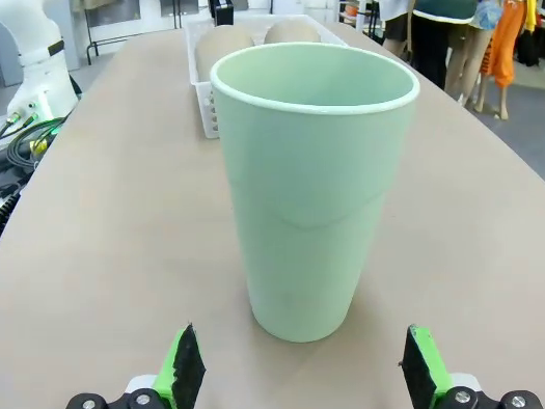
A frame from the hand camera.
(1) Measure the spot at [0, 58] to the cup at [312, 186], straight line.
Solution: Approx. 442.4 centimetres
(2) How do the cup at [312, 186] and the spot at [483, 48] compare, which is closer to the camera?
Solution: The cup at [312, 186]
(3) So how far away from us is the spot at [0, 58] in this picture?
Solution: Approx. 306.8 centimetres
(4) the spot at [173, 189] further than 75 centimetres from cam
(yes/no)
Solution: No
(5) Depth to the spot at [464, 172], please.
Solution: Approx. 37.7 centimetres
